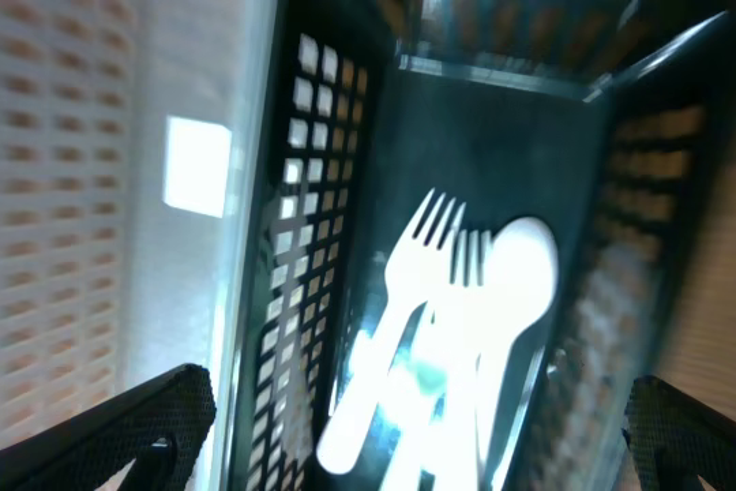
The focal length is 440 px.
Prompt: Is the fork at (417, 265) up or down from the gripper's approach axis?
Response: Down.

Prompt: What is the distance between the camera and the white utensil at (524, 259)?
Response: 201mm.

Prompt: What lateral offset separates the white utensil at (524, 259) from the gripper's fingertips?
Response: Right by 48mm.

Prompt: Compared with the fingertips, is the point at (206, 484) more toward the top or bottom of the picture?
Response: Bottom.

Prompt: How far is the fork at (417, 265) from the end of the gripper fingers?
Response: 114mm.

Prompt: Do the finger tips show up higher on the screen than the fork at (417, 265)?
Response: No.

